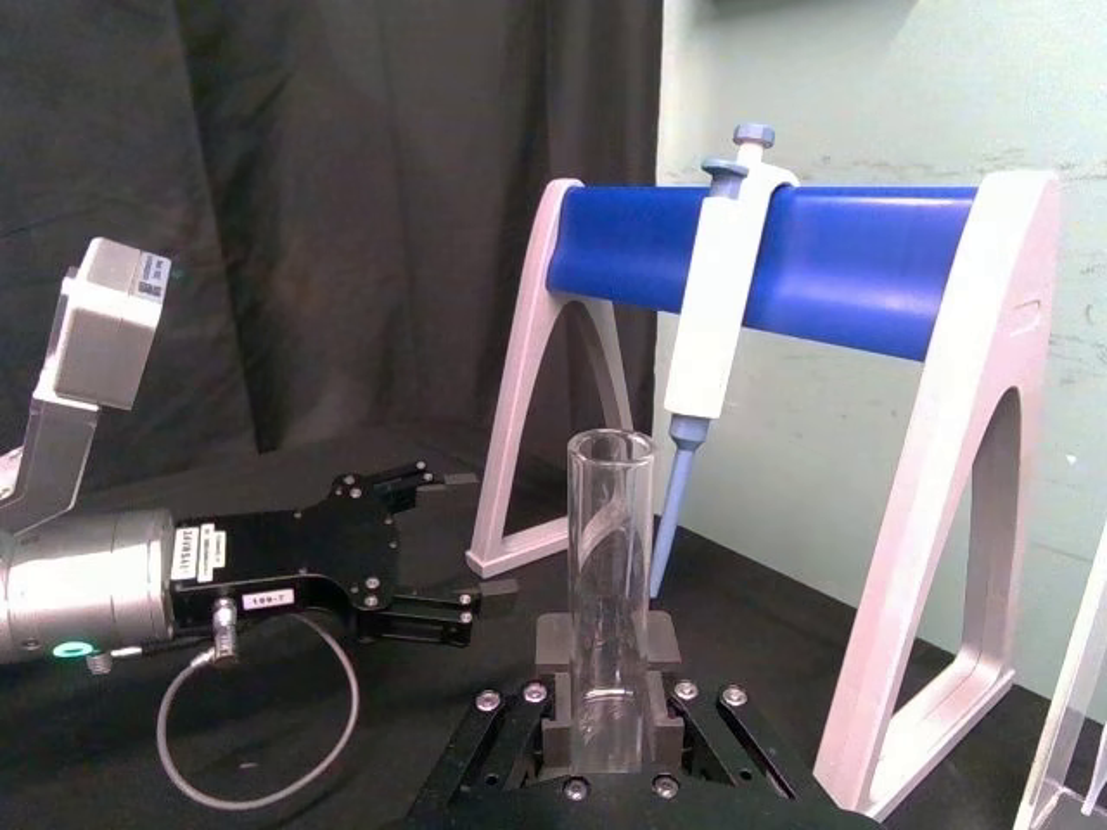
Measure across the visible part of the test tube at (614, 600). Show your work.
Actual size ≈ 1.6 cm
Edge pixels: (569, 600), (647, 601)
Apparent size = √((647 - 569)² + (601 - 600)²) = 78 px
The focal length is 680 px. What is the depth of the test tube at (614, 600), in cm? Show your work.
Distance from the camera = focal length × actual size / apparent size = 680 × 1.6 / 78 = 13.9 cm
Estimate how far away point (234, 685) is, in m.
0.385
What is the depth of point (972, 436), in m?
0.254
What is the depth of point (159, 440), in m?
0.660
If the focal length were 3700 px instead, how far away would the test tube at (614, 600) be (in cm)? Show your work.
Distance from the camera = focal length × actual size / apparent size = 3700 × 1.6 / 78 = 75.9 cm
